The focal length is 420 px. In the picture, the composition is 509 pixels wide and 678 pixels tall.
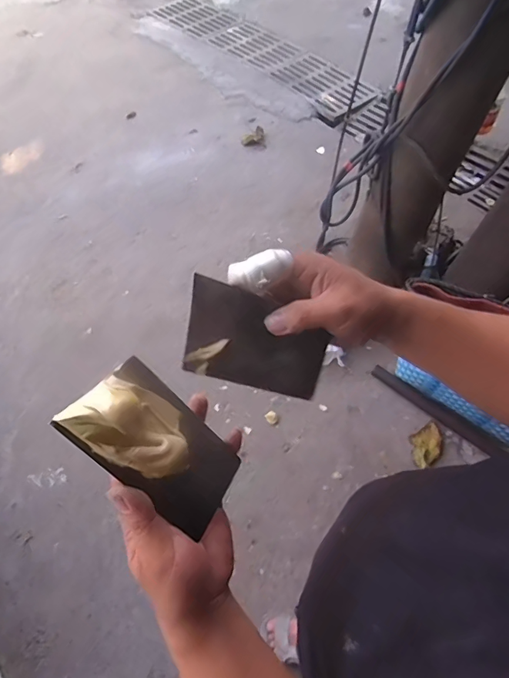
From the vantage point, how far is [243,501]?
1.327m

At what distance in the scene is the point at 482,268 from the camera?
1441 millimetres

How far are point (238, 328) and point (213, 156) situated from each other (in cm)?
220.1

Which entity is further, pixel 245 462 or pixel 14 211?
pixel 14 211

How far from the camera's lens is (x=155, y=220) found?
2.033 meters

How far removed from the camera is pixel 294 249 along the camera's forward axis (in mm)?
1936

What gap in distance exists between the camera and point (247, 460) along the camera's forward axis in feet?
4.487

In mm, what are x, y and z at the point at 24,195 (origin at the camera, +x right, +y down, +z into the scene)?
(-1138, -712, 2106)

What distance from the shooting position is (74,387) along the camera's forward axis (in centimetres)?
163.3

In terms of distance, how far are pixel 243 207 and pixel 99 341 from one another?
0.948m

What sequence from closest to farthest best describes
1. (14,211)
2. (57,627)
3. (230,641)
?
(230,641) → (57,627) → (14,211)

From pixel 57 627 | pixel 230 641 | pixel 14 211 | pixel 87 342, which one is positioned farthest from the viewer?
pixel 14 211

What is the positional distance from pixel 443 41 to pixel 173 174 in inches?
57.05

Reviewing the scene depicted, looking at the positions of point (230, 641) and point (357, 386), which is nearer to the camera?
point (230, 641)

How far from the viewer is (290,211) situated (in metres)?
2.041

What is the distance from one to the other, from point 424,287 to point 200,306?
1.171 metres

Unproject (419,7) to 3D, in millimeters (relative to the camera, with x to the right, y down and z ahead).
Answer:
(379, -760, 973)

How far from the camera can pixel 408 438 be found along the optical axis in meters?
1.464

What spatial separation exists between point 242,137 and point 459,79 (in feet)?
4.602

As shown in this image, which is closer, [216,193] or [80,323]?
[80,323]

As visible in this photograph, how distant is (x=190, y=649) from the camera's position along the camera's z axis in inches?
11.75

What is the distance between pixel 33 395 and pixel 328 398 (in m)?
1.111

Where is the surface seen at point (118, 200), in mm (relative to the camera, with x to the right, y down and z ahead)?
(-655, -667, 2046)
